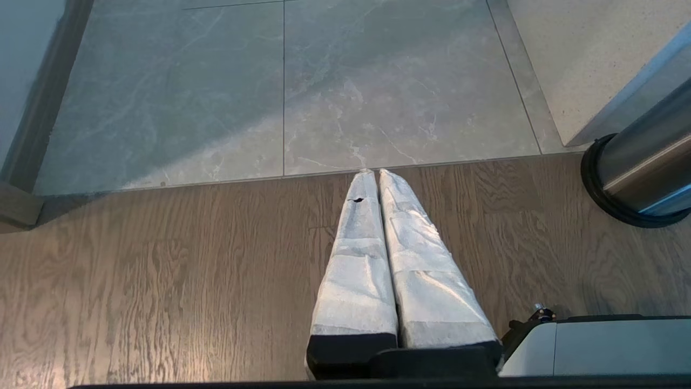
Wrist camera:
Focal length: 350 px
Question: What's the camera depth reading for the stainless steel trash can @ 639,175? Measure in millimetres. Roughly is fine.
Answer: 672 mm

